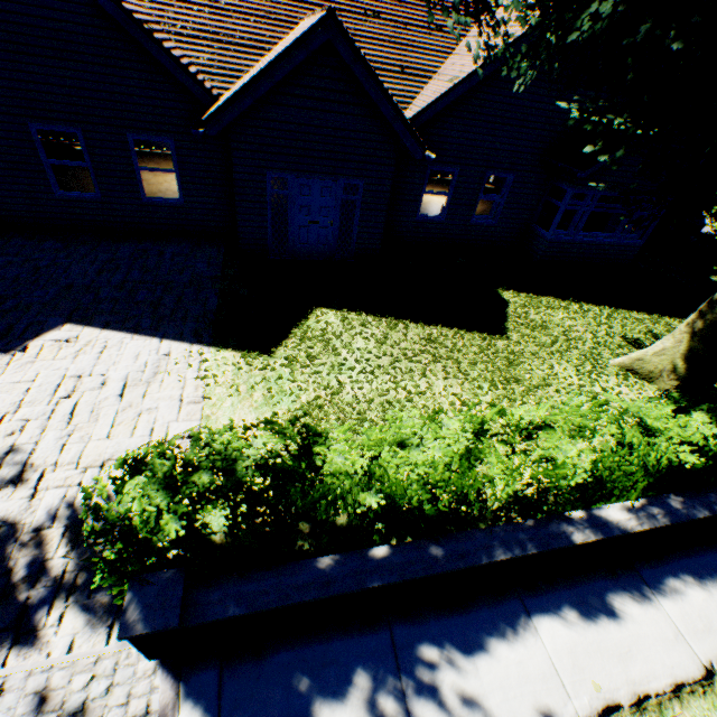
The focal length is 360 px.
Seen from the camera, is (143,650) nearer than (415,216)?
Yes

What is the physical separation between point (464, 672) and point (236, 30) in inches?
524

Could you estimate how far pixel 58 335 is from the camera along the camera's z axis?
265 inches

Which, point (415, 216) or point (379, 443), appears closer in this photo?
point (379, 443)

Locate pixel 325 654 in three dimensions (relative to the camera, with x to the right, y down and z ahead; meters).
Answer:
(-0.33, 2.99, 3.62)

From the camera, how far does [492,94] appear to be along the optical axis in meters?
9.95

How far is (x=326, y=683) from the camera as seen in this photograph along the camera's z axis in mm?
3453

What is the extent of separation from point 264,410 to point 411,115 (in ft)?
28.1

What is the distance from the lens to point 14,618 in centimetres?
358

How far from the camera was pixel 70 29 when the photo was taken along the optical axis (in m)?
7.46

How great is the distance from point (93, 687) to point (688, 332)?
10662 millimetres

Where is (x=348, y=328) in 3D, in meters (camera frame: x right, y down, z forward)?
(-0.21, -0.67, 8.09)

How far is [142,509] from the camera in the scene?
2.80 meters

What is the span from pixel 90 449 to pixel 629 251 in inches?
664

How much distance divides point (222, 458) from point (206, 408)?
2726mm

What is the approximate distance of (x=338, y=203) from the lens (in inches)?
386

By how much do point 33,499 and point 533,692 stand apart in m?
6.10

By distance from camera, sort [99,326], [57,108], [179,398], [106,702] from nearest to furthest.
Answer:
1. [106,702]
2. [179,398]
3. [99,326]
4. [57,108]

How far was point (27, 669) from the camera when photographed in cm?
331

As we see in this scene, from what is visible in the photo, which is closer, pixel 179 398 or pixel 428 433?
pixel 428 433

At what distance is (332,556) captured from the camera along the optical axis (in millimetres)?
3699

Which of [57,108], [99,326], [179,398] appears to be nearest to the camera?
[179,398]

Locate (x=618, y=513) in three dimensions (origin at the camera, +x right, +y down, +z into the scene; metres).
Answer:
(3.25, 1.94, 4.47)
